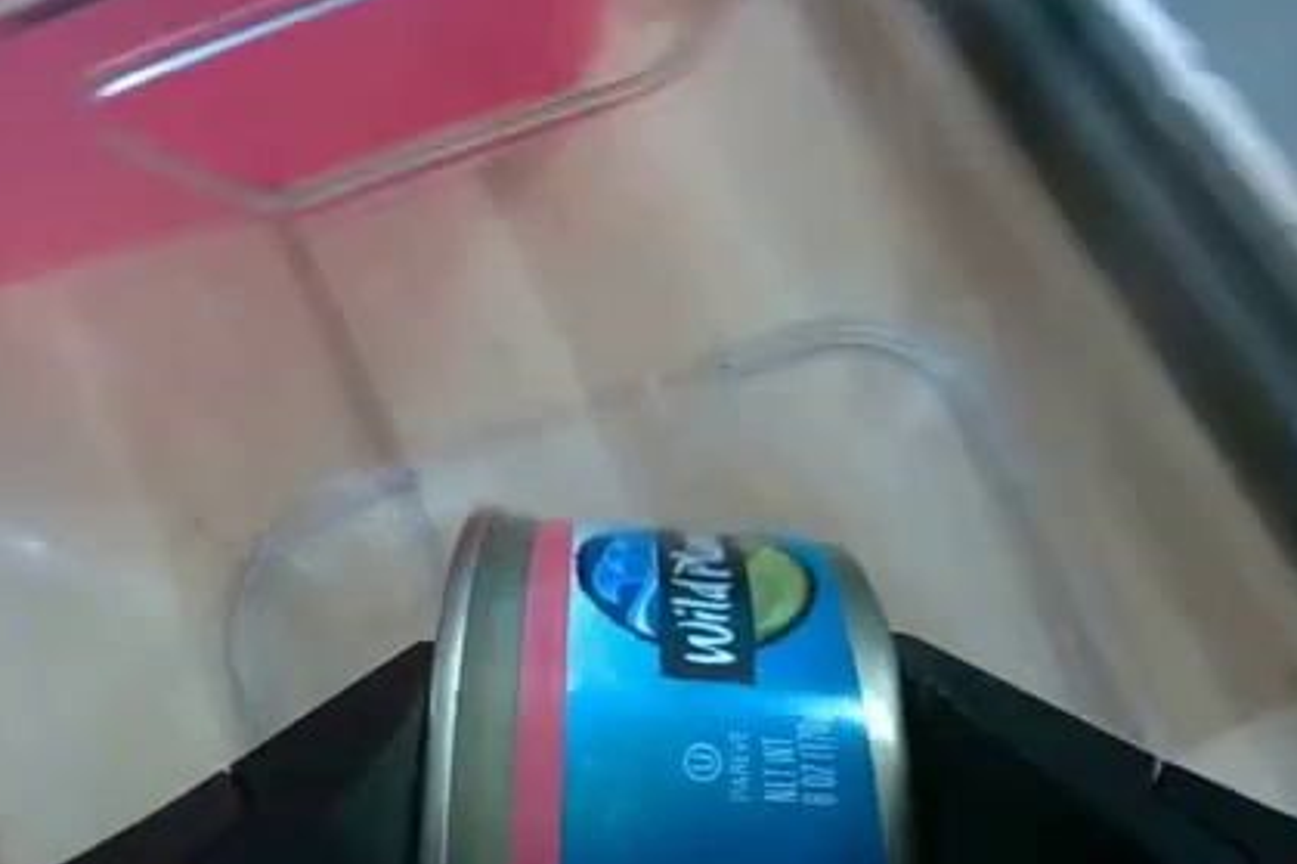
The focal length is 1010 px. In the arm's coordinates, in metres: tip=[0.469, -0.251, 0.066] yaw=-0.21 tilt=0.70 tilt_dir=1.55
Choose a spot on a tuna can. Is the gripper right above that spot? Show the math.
Tuna can: pixel (654, 794)
Where the gripper would land: (682, 691)
Offset right in the picture ≈ 0.000 m
Offset up in the picture ≈ -0.012 m
Picture right, in the arm's axes = (cos(yaw), sin(yaw)) = (cos(-0.21), sin(-0.21)) = (0.978, -0.208)
Picture up, in the arm's axes = (-sin(yaw), cos(yaw)) = (0.208, 0.978)
Move = offset right × picture right + offset up × picture up = 0.000 × (0.978, -0.208) + (-0.012) × (0.208, 0.978) = (-0.002, -0.012) m
New position = tip + move = (0.469, -0.251) + (-0.002, -0.012) = (0.467, -0.263) m
Length of the move = √((-0.002)² + (-0.012)²) = 0.012 m
Lined up (within 0.02 m)? 0.012 < 0.02, so yes
